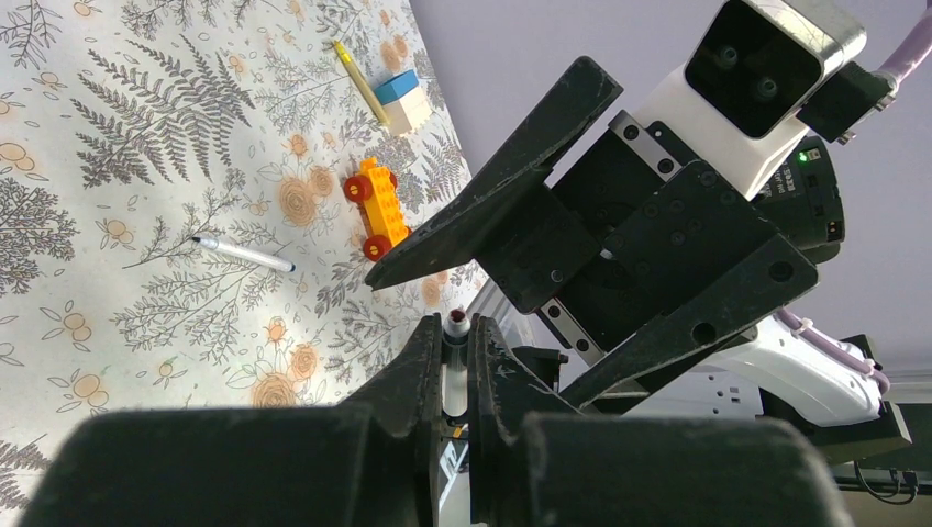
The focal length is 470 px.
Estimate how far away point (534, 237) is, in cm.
21.5
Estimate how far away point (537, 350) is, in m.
0.500
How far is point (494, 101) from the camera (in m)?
0.722
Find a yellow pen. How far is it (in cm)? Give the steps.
Position in the image: (358, 77)
Opposite edges: (335, 40), (387, 127)
Size in pixels = sqrt((387 - 335)**2 + (127 - 40)**2) = 101 px
Real size ~ 10.7 cm
Depth = focal length * real size / size in pixels = 470 * 10.7 / 101 = 49.8 cm
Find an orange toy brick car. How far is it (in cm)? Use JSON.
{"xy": [377, 206], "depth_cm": 48.7}
